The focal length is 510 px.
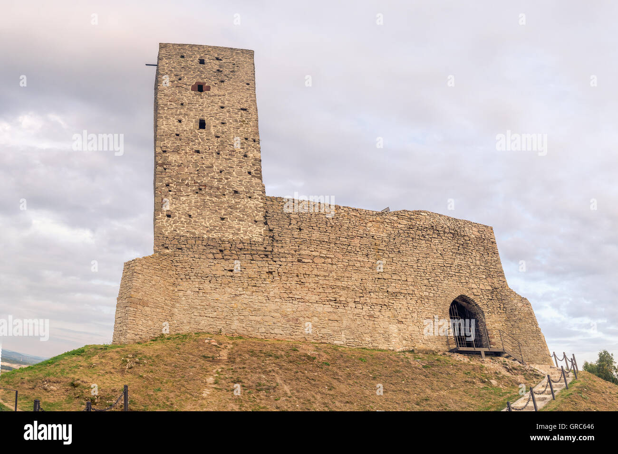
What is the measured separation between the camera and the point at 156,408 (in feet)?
40.0

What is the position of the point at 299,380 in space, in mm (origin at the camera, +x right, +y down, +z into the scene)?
(-281, 4643, 15305)

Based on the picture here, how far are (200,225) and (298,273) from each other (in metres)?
4.27

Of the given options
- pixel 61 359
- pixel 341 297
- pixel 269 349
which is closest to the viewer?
pixel 61 359

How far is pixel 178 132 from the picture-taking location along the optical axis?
2058 cm

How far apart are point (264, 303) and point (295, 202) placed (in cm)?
471

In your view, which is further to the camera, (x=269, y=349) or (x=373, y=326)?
(x=373, y=326)

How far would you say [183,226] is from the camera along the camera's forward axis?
19.0 m

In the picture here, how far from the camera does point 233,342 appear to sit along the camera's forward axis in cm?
1717

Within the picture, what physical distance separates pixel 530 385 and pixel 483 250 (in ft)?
26.1

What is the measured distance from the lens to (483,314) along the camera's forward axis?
78.2 feet

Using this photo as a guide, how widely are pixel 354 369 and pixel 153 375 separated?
6.69m

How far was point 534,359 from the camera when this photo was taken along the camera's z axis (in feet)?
75.4

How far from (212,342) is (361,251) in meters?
7.93

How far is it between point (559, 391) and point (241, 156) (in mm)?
14478

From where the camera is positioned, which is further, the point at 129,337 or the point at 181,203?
the point at 181,203

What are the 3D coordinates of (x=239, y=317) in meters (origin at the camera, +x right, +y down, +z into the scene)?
(-2.52, 3.31, 18.39)

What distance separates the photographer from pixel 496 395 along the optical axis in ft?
57.5

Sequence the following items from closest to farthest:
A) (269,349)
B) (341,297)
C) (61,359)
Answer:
(61,359), (269,349), (341,297)

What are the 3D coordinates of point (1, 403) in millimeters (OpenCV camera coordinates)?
(-6809, 3913, 11195)

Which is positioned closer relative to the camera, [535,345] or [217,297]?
[217,297]

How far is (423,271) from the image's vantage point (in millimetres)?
23016

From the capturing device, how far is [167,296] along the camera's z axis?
58.0 ft
